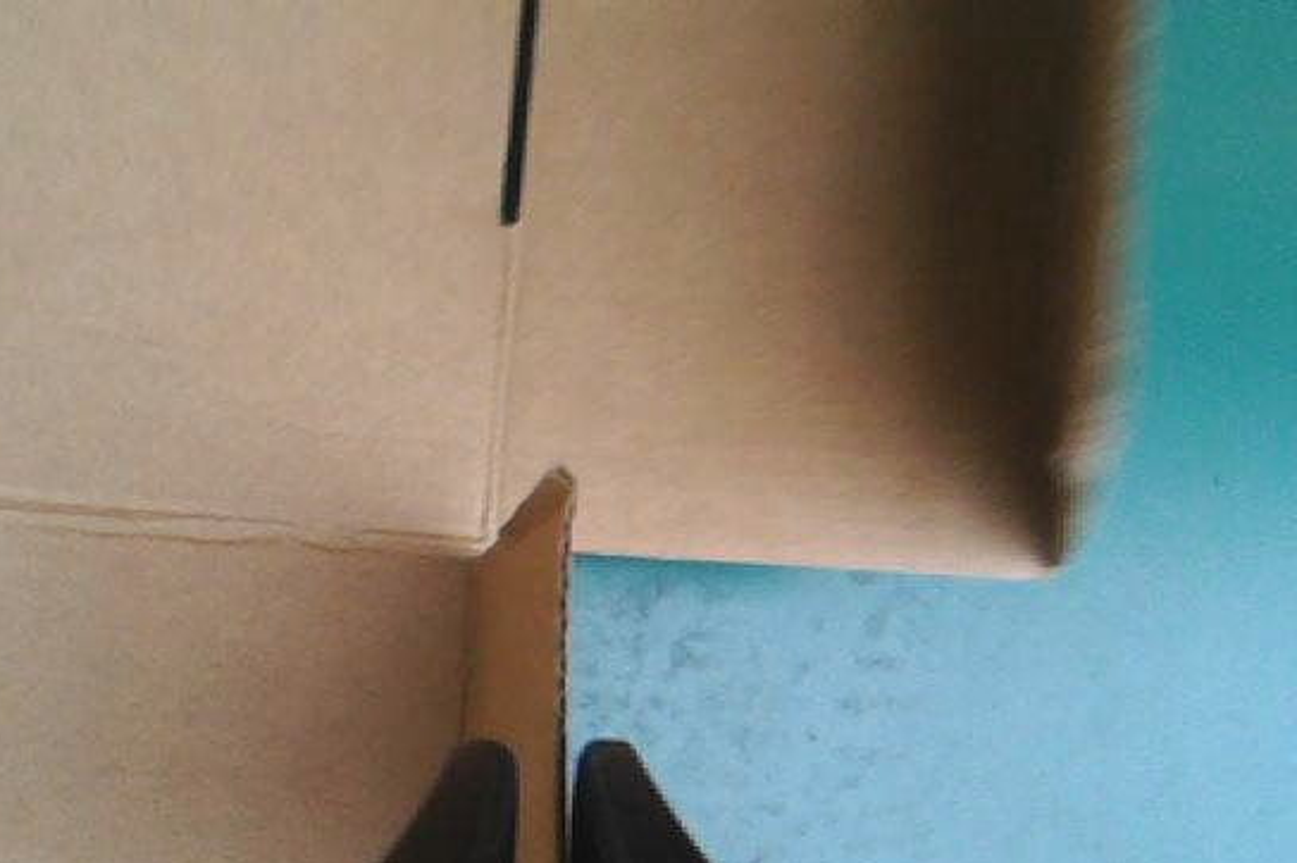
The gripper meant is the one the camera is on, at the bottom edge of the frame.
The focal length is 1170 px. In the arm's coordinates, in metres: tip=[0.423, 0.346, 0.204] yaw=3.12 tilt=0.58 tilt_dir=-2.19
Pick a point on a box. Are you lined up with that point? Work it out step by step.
Box: pixel (196, 327)
Where the gripper would land: (341, 743)
Gap right in the picture: about -0.030 m
Gap up in the picture: about 0.075 m
Picture right, in the arm's axes = (cos(yaw), sin(yaw)) = (cos(3.12), sin(3.12)) = (-1.000, 0.022)
Picture up, in the arm's axes = (-sin(yaw), cos(yaw)) = (-0.022, -1.000)
Move = gap right * picture right + gap up * picture up = -0.030 * (-1.000, 0.022) + 0.075 * (-0.022, -1.000) = (0.028, -0.076) m
Goal = tip + move = (0.423, 0.346) + (0.028, -0.076) = (0.451, 0.270) m
Length of the move = sqrt(0.028^2 + (-0.076)^2) = 0.081 m
Lined up (within 0.02 m)? 0.081 >= 0.02, so no
